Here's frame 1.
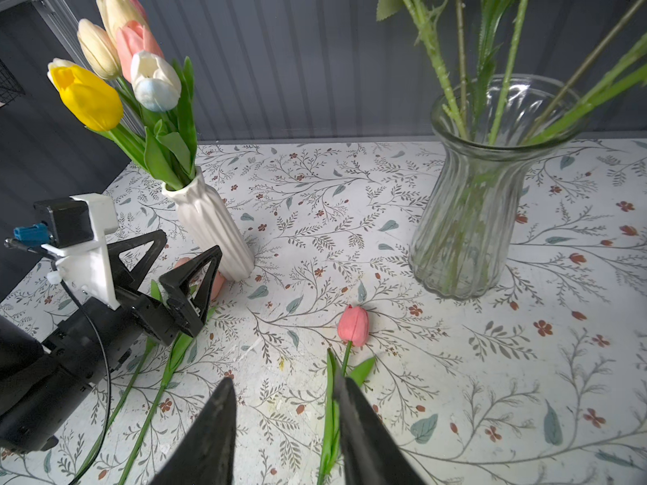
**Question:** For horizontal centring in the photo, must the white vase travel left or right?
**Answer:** Right

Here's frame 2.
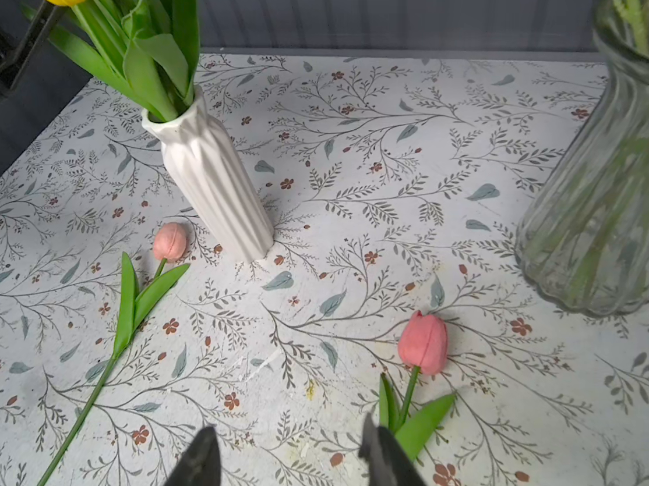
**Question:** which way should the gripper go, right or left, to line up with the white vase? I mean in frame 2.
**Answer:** Left

